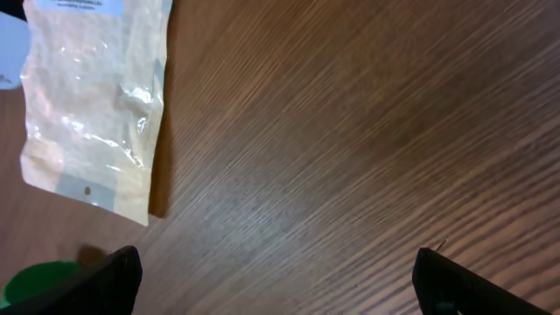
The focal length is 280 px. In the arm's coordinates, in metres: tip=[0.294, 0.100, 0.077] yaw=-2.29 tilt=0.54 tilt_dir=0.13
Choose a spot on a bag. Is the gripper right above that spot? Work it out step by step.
Bag: pixel (92, 74)
Where the gripper would land: (337, 203)
Error right in the picture ≈ -0.218 m
Error up in the picture ≈ 0.095 m
Picture right, in the arm's axes = (cos(yaw), sin(yaw)) = (cos(-2.29), sin(-2.29)) = (-0.659, -0.752)
Picture up, in the arm's axes = (-sin(yaw), cos(yaw)) = (0.752, -0.659)
Move = error right × picture right + error up × picture up = -0.218 × (-0.659, -0.752) + 0.095 × (0.752, -0.659) = (0.215, 0.101) m
Target = tip + move = (0.294, 0.100) + (0.215, 0.101) = (0.509, 0.201) m
Distance to move = √(0.215² + 0.101²) = 0.238 m
Lined up (within 0.02 m)? 0.238 ≥ 0.02, so no
